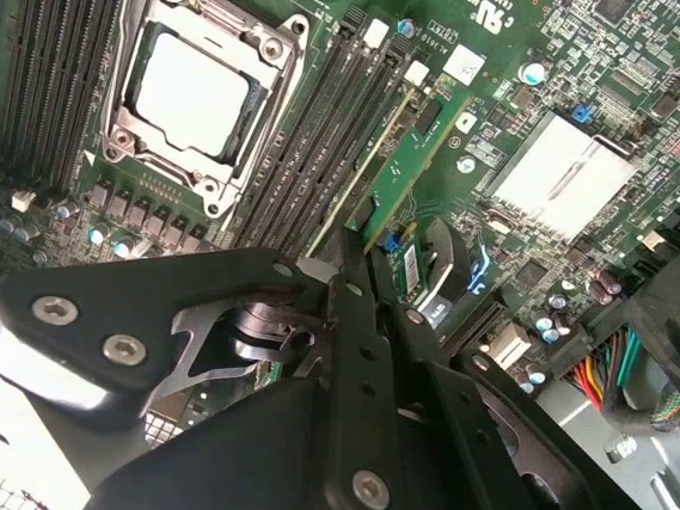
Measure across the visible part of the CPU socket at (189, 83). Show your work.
Real span ≈ 6.9 cm
Endpoints: (131, 55), (277, 126)
Span in the image = √((277 − 131)² + (126 − 55)²) = 162 px
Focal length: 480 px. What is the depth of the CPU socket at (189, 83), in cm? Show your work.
Depth = focal length × real span ÷ span in the image = 480 × 6.9 ÷ 162 = 20.4 cm
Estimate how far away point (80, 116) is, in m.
0.224
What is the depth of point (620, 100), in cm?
19.4
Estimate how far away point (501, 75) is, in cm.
19.5
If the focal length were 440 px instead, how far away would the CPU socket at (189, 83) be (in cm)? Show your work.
Depth = focal length × real span ÷ span in the image = 440 × 6.9 ÷ 162 = 18.7 cm
